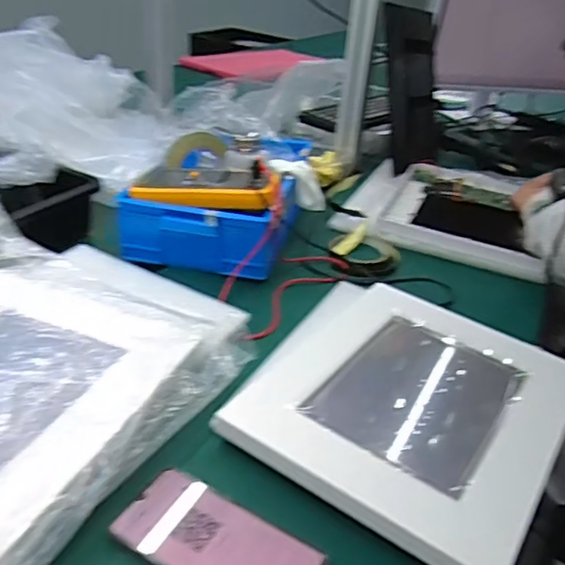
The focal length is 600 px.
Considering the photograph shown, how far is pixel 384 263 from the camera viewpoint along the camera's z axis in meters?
0.829

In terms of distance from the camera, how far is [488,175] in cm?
110.7

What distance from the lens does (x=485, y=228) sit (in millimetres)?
888

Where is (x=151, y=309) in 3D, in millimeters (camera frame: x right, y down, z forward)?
(-132, 28, 609)

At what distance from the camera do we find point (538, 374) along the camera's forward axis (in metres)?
0.567

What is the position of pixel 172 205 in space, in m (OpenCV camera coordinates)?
(-0.131, -0.092, 0.717)

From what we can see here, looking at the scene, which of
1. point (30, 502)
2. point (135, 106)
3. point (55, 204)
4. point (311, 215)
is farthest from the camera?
point (135, 106)

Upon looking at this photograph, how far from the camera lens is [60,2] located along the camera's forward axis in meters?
1.154

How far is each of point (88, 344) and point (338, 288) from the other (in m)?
0.307

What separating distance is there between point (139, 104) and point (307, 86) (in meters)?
0.373

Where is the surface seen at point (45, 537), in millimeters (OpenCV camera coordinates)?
(-151, 163, 388)

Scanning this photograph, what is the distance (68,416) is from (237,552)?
170 millimetres

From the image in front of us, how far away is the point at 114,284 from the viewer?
25.27 inches

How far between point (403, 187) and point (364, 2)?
305mm

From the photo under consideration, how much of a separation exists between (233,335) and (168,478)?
6.06 inches

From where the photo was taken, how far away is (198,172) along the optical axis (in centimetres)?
76.4

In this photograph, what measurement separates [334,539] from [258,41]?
239.4 centimetres

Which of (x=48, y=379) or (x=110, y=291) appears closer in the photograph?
(x=48, y=379)

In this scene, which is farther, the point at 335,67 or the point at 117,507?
the point at 335,67

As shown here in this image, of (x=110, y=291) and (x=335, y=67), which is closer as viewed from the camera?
(x=110, y=291)

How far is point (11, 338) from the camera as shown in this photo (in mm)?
552

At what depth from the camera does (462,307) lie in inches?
29.82

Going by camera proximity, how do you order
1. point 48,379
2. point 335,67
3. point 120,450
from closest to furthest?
1. point 120,450
2. point 48,379
3. point 335,67
